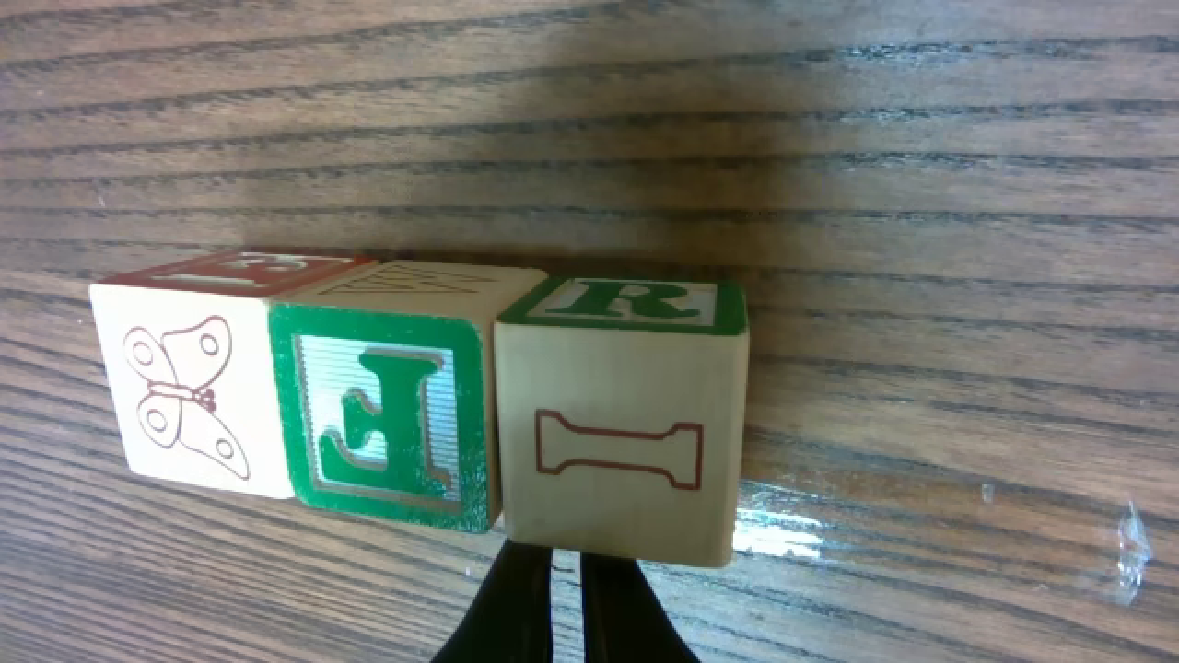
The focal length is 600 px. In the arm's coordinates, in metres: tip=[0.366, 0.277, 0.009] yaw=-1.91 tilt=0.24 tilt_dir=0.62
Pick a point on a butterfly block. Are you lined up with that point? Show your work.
Butterfly block: at (181, 312)
Where the gripper would land: (599, 498)
Gap right in the image: about -0.053 m
Gap up in the image: about 0.040 m
Image right, in the arm's axes = (cos(yaw), sin(yaw)) = (cos(-1.91), sin(-1.91)) = (-0.333, -0.943)
Image up, in the arm's axes = (-sin(yaw), cos(yaw)) = (0.943, -0.333)
Move = gap right * image right + gap up * image up = -0.053 * (-0.333, -0.943) + 0.040 * (0.943, -0.333) = (0.055, 0.037) m
Goal = tip + move = (0.366, 0.277) + (0.055, 0.037) = (0.421, 0.314) m
Length of the move = sqrt(0.055^2 + 0.037^2) = 0.066 m
Lined up (within 0.02 m)? 0.066 >= 0.02, so no
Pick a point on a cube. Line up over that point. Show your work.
Cube: at (619, 350)
Where the gripper would land: (599, 498)
Gap right in the image: about 0.008 m
Gap up in the image: about 0.039 m
Image right, in the arm's axes = (cos(yaw), sin(yaw)) = (cos(-1.91), sin(-1.91)) = (-0.333, -0.943)
Image up, in the arm's axes = (-sin(yaw), cos(yaw)) = (0.943, -0.333)
Move = gap right * image right + gap up * image up = 0.008 * (-0.333, -0.943) + 0.039 * (0.943, -0.333) = (0.034, -0.021) m
Goal = tip + move = (0.366, 0.277) + (0.034, -0.021) = (0.400, 0.256) m
Length of the move = sqrt(0.034^2 + (-0.021)^2) = 0.040 m
Lined up to begin with (within 0.02 m)? 0.040 >= 0.02, so no
